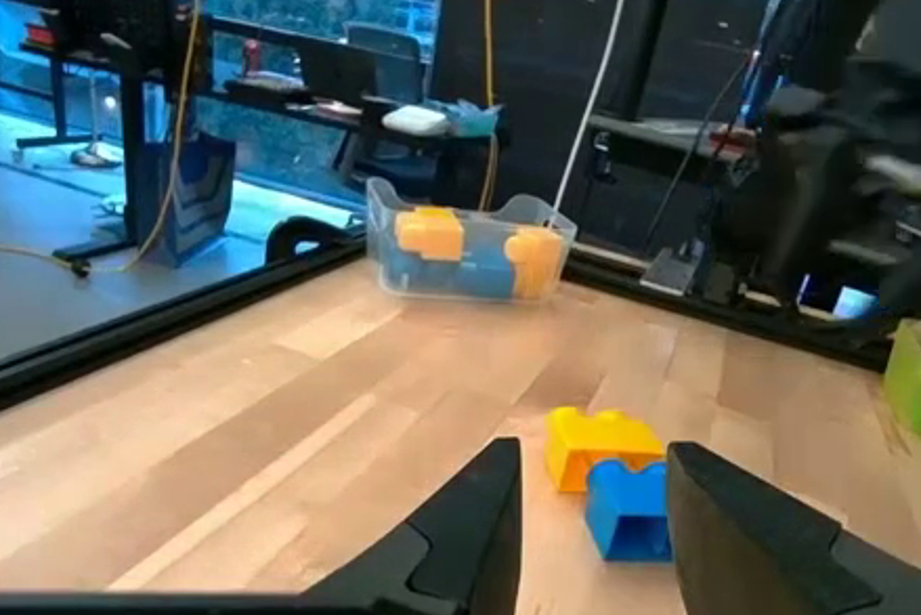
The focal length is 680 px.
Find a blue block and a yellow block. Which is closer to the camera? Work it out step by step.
Blue block: at (628, 502), depth ≈ 36.0 cm
Yellow block: at (429, 229), depth ≈ 61.5 cm
Comparison: 36.0 < 61.5
Closer to the camera: blue block
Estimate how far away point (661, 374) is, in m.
0.599
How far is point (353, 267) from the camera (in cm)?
68.6
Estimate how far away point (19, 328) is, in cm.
207.0
